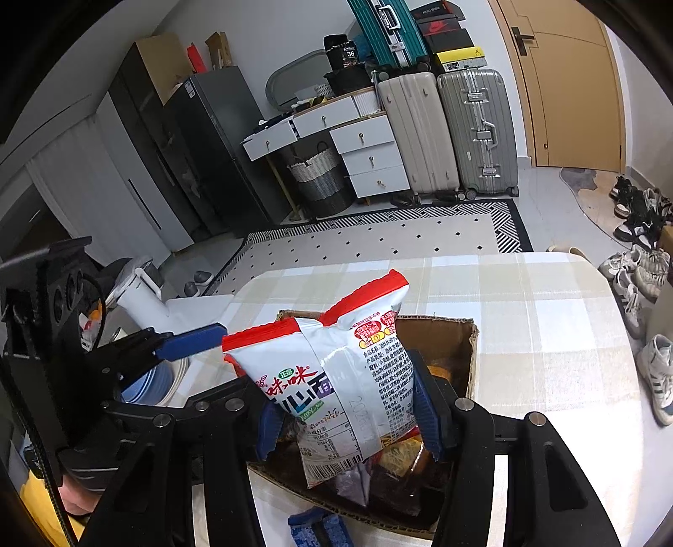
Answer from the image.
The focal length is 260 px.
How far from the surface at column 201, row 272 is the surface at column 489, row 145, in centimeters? about 236 cm
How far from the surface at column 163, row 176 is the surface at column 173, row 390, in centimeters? about 284 cm
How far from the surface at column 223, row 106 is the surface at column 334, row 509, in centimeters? about 247 cm
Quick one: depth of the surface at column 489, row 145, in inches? about 46 in
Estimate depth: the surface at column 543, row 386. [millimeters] about 210 mm
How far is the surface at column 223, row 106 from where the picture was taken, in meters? about 1.59 m
